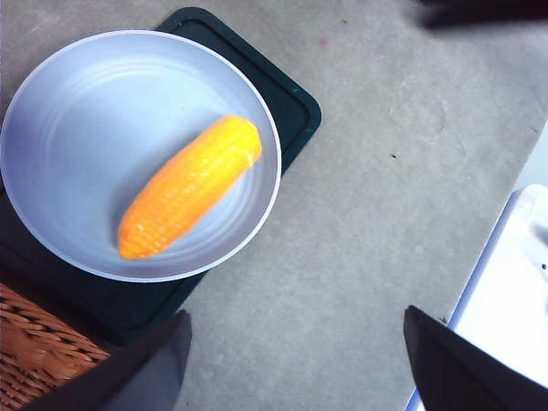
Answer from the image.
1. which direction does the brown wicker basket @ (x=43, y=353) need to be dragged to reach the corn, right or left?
right
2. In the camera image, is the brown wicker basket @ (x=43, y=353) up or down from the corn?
down
